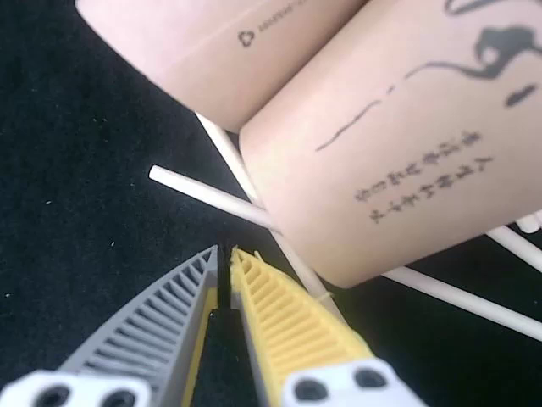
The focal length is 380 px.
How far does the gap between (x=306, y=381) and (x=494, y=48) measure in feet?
0.236

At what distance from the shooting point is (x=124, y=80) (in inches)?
6.30

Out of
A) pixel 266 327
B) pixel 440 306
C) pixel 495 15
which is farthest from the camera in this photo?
pixel 440 306

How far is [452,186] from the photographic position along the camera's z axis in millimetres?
84

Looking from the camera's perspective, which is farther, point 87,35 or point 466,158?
point 87,35

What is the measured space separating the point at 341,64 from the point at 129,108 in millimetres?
100

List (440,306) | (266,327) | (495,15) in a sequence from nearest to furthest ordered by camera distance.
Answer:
(495,15) → (266,327) → (440,306)

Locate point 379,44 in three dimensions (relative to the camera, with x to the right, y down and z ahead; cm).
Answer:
(2.6, -3.3, 8.4)

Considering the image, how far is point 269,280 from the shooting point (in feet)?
0.372

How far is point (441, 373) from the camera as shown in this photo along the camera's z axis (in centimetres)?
14.5

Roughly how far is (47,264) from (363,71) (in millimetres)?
144

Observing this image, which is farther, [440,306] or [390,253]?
[440,306]

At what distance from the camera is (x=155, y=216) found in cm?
15.5

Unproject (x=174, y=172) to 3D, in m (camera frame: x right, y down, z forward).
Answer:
(-0.036, -0.011, 0.156)

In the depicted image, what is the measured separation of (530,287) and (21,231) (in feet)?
0.655

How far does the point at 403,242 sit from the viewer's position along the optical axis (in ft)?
0.314

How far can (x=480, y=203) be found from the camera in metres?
0.085

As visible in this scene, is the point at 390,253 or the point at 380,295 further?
the point at 380,295

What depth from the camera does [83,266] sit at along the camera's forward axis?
0.515ft

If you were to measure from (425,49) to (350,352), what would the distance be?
6.5 centimetres

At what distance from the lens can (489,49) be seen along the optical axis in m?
0.072

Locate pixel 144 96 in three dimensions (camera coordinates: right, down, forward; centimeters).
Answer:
(-4.8, -4.2, 15.8)

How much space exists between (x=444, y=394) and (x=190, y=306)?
0.350 feet
